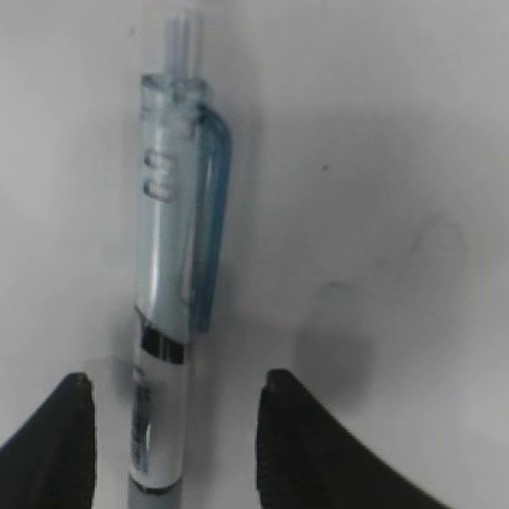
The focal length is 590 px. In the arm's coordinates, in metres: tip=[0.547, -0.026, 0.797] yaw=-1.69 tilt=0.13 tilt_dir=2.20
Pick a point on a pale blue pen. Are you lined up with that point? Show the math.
Pale blue pen: pixel (185, 137)
Where the gripper would land: (173, 389)
Error right in the picture ≈ 0.002 m
Error up in the picture ≈ 0.053 m
Picture right, in the arm's axes = (cos(yaw), sin(yaw)) = (cos(-1.69), sin(-1.69)) = (-0.119, -0.993)
Picture up, in the arm's axes = (-sin(yaw), cos(yaw)) = (0.993, -0.119)
Move = error right · picture right + error up · picture up = 0.002 · (-0.119, -0.993) + 0.053 · (0.993, -0.119) = (0.052, -0.008) m
Goal = tip + move = (0.547, -0.026) + (0.052, -0.008) = (0.599, -0.034) m
Distance to move = √(0.052² + (-0.008)²) = 0.053 m
Lined up (within 0.02 m)? 0.053 ≥ 0.02, so no
